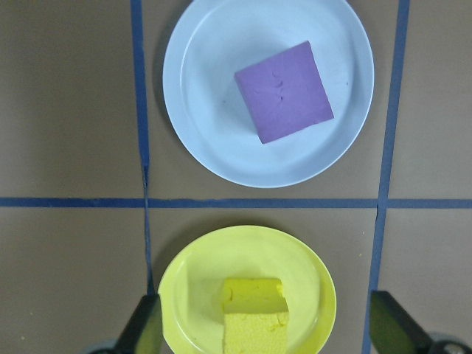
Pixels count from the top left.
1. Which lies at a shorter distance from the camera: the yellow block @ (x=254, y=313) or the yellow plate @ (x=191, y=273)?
Checking the yellow block @ (x=254, y=313) against the yellow plate @ (x=191, y=273), the one with less depth is the yellow block.
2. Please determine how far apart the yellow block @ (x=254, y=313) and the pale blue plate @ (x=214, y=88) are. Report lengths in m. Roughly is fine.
The yellow block @ (x=254, y=313) and the pale blue plate @ (x=214, y=88) are 0.21 m apart.
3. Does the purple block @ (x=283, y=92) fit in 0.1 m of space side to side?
yes
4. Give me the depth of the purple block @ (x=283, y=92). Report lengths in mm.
From the lens, the purple block @ (x=283, y=92) is about 268 mm away.
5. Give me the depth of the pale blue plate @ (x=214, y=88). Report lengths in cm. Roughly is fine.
In camera coordinates, the pale blue plate @ (x=214, y=88) has a depth of 32 cm.
